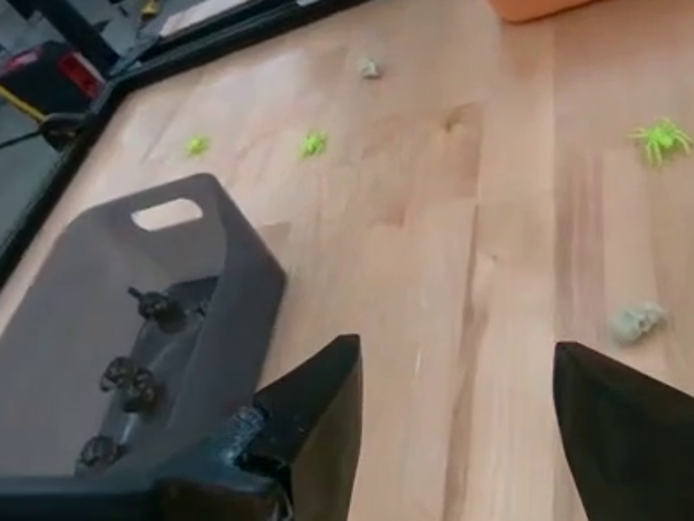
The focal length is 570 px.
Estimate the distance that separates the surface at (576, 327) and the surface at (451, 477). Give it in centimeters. 8.9 cm.
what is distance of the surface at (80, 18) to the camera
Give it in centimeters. 312.4 cm.
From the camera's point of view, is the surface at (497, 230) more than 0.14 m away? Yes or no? Yes.
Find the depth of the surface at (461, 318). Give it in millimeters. 294 mm.
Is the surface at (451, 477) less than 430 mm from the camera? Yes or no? Yes.
